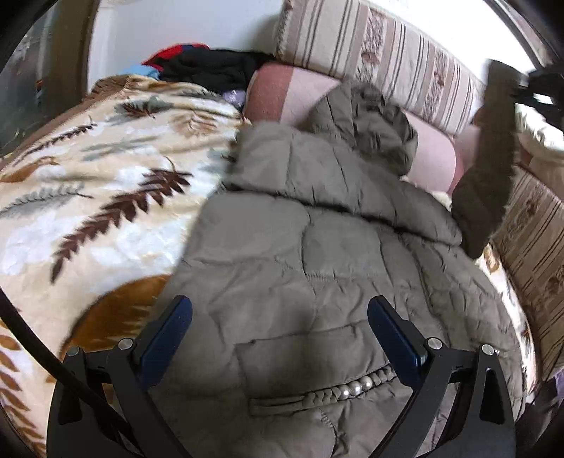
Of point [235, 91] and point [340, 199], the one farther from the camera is point [235, 91].
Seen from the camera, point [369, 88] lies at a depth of 399 millimetres.
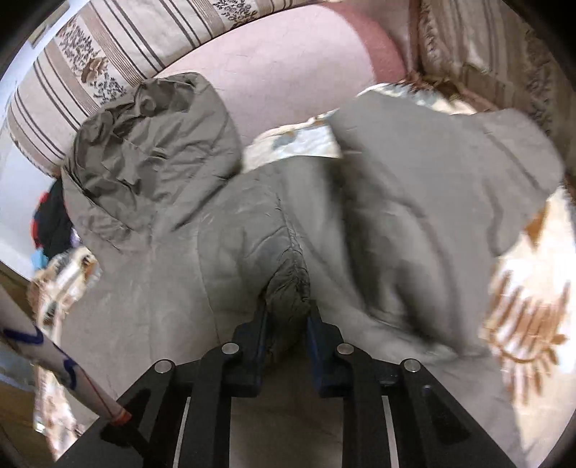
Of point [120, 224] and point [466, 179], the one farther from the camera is point [120, 224].
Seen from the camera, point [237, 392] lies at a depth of 63 millimetres.
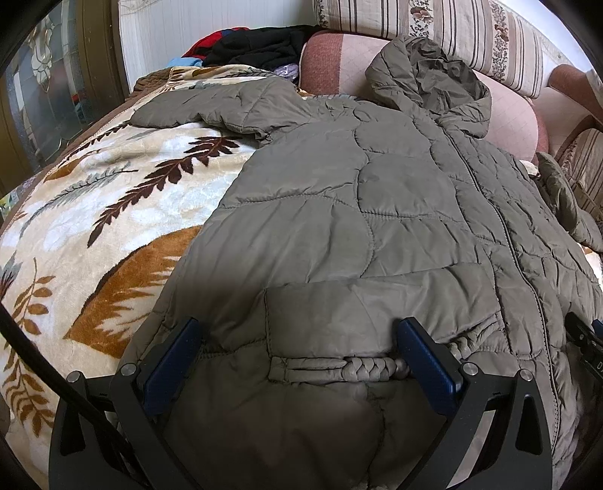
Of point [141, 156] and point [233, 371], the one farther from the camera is point [141, 156].
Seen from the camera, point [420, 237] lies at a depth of 133 millimetres.
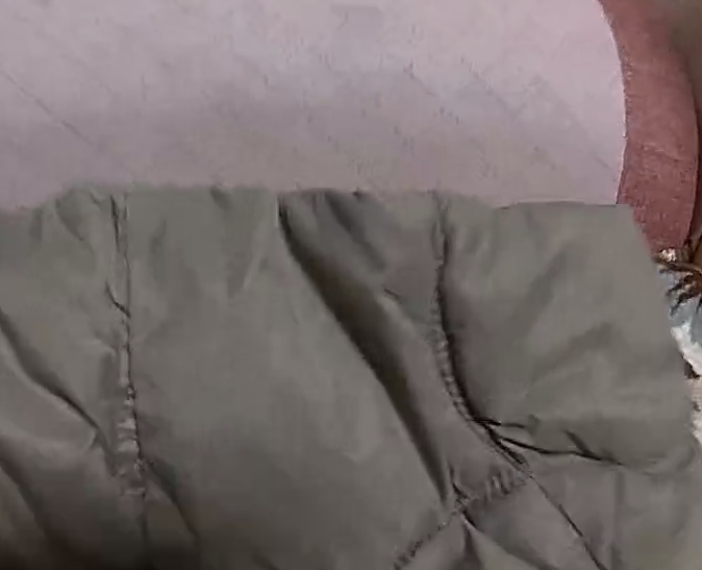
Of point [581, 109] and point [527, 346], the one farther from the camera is point [581, 109].
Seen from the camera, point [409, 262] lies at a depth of 164 millimetres.
